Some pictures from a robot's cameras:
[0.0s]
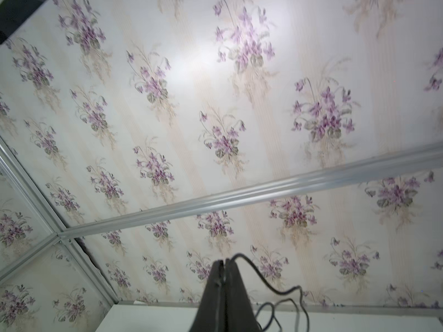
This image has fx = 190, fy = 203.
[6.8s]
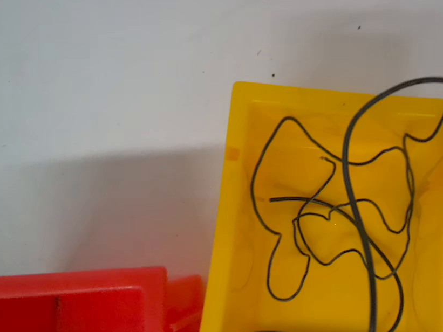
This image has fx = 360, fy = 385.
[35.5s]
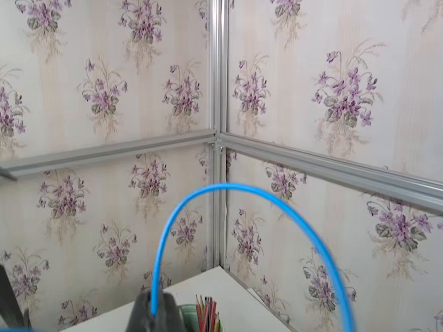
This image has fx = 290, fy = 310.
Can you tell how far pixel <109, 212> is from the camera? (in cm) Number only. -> 71.1
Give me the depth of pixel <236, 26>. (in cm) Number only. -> 74.2
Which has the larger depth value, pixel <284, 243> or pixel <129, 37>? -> pixel <284, 243>
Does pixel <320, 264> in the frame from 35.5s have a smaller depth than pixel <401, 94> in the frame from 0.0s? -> nope
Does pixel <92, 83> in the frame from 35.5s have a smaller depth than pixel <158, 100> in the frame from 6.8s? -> nope
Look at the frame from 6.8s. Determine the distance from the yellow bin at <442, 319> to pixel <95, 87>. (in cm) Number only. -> 27.4
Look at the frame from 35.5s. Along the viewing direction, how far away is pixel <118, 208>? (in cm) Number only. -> 72.4
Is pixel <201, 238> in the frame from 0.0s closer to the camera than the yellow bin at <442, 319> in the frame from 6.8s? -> nope
